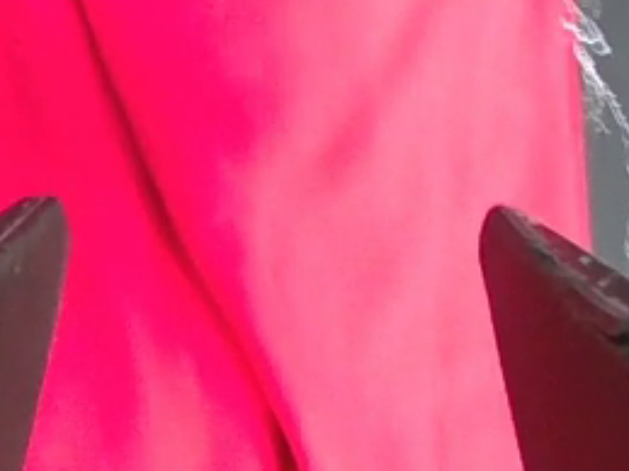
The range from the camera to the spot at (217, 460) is 8 in.
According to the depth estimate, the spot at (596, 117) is 10 in from the camera.
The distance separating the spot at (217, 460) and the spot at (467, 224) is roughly 3 in.
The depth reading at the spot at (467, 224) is 9 in.
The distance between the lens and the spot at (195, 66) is 7 in.
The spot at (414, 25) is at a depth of 8 in.
